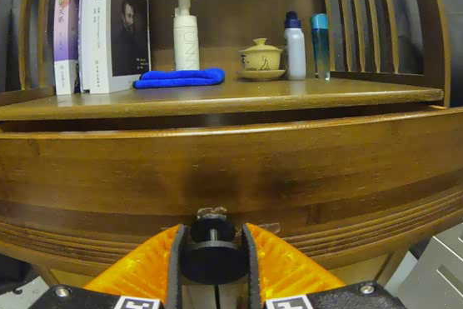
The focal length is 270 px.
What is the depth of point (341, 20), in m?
0.465
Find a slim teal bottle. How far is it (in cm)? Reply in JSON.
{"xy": [321, 46], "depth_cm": 47.5}
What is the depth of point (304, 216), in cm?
15.8
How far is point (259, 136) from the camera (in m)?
0.149
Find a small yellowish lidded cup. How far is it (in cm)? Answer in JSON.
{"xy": [261, 58], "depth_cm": 44.5}
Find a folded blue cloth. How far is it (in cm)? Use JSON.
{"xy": [180, 77], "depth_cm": 43.3}
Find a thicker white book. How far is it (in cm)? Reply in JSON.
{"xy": [113, 21], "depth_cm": 37.3}
